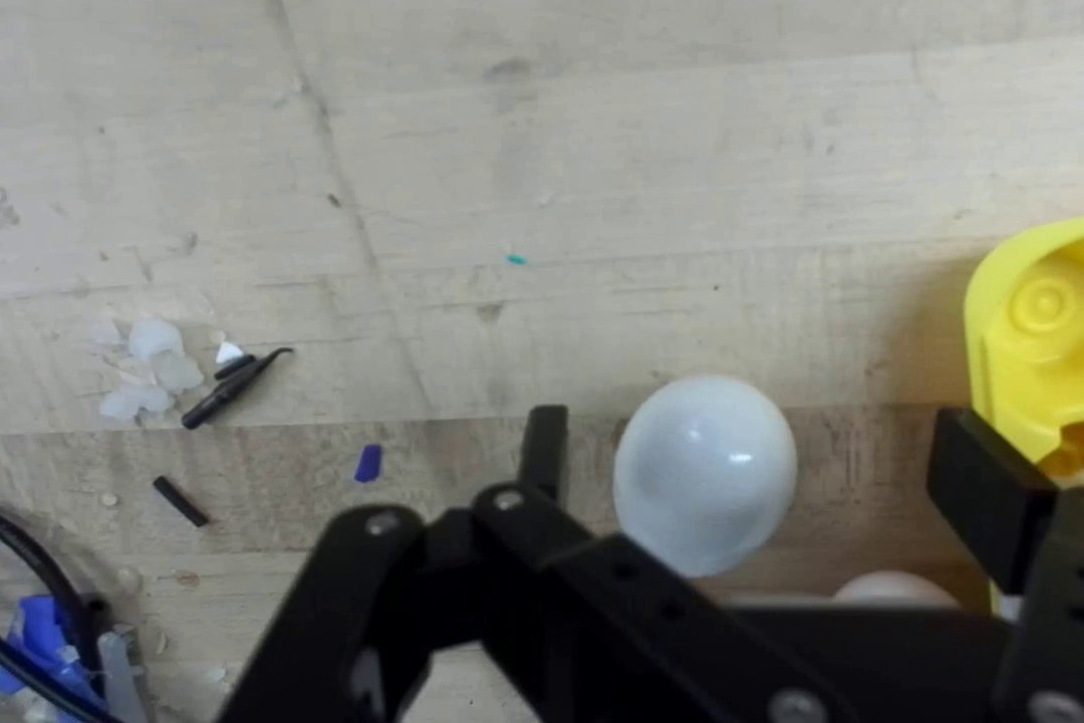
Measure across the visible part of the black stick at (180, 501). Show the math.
Physical span: about 2.1 cm
Edge pixels: (156, 477), (205, 526)
Span in pixels = sqrt((205 - 156)^2 + (526 - 477)^2) = 69 px
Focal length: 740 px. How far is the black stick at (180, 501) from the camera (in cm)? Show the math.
Distance from the camera = focal length * physical span / span in pixels = 740 * 2.1 / 69 = 22.5 cm
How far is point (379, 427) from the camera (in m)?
0.22
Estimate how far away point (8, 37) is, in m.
0.19
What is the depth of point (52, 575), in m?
0.24
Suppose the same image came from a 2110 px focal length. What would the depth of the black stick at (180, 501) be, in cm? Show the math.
Distance from the camera = focal length * physical span / span in pixels = 2110 * 2.1 / 69 = 64.2 cm
